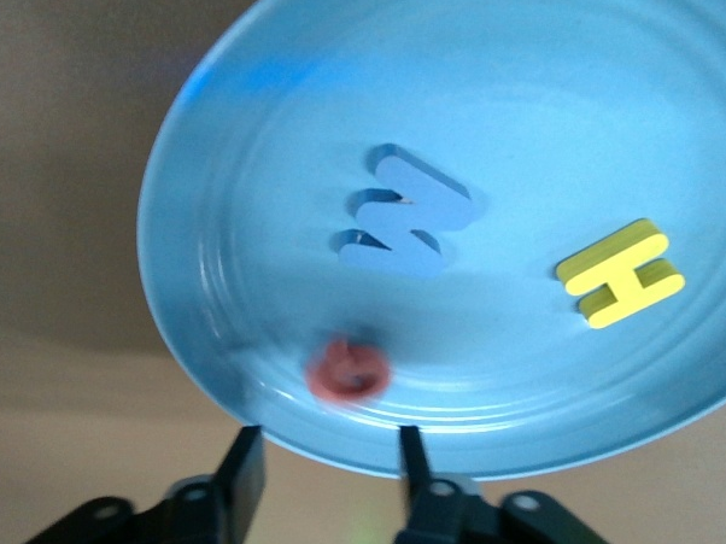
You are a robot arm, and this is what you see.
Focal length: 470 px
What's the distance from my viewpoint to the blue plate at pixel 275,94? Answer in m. 0.112 m
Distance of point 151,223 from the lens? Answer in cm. 11.7 cm
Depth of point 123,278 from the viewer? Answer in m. 0.158 m
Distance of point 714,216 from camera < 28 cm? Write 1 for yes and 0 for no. 1
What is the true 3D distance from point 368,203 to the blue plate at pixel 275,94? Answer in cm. 3.7 cm
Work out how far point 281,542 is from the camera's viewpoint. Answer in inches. 11.6 in
